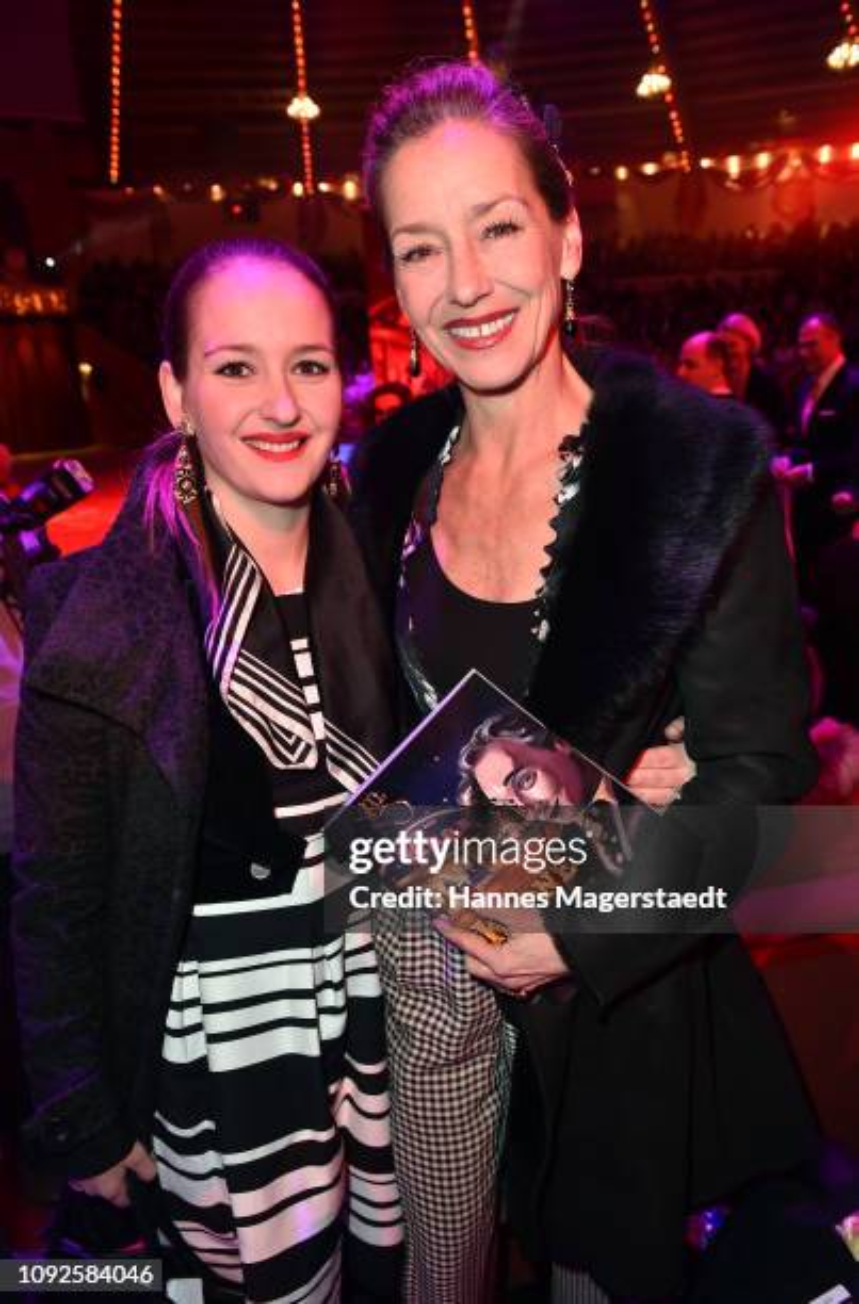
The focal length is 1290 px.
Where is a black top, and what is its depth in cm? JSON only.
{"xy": [465, 629], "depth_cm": 109.6}
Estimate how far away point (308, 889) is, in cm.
105.4
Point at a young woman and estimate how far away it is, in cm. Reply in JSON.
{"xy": [212, 810], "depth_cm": 103.9}
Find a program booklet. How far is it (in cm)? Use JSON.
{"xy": [484, 819], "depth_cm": 96.1}
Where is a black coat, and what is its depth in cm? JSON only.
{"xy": [612, 687], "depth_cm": 96.3}
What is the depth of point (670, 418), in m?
1.01
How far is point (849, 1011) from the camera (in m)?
1.47
